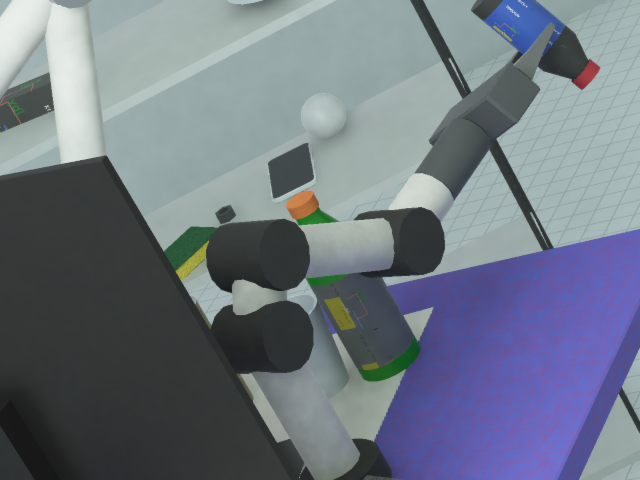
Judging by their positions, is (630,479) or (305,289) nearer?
(630,479)

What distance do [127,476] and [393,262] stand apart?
0.379 m

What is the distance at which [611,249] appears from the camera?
2963 millimetres

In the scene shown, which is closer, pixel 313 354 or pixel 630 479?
pixel 313 354

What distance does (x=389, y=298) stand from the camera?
9.657ft

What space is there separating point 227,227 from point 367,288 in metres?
0.239

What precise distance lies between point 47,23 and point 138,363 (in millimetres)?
643

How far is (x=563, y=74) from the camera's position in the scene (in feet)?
9.886

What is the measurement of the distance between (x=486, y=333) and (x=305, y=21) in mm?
2948

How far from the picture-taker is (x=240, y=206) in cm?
433.5

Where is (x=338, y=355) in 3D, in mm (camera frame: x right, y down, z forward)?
(18, 115, 2980)

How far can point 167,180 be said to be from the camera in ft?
19.469

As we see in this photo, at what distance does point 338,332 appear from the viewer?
116.16 inches

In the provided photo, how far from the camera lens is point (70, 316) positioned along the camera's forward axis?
8.272 ft

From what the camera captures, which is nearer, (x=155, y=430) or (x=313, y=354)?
(x=155, y=430)

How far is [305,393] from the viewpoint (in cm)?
272.5

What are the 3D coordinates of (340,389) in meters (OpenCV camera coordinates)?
(0.020, 0.149, 2.981)

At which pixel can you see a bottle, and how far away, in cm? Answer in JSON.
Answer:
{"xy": [360, 309], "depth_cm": 292.2}
